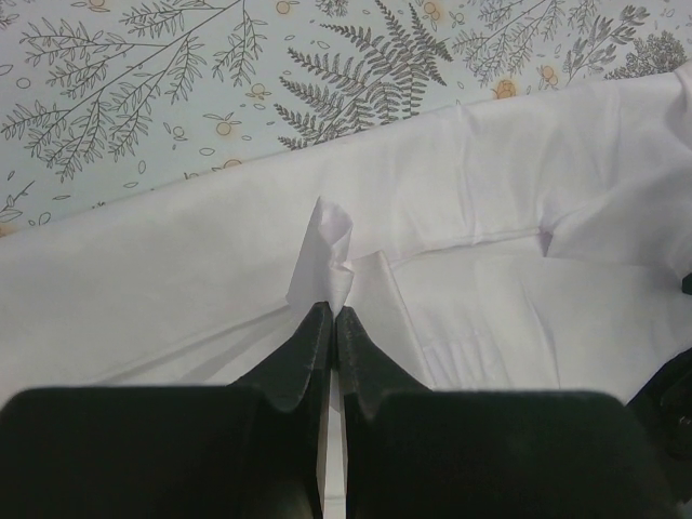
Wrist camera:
Q: Between the surface at (310, 176) and the surface at (350, 315), which is nearer the lens?
A: The surface at (350, 315)
Q: what is distance of the surface at (341, 178) to the camera
A: 27.4 cm
Q: Range to the surface at (311, 170)?
A: 26.9 cm
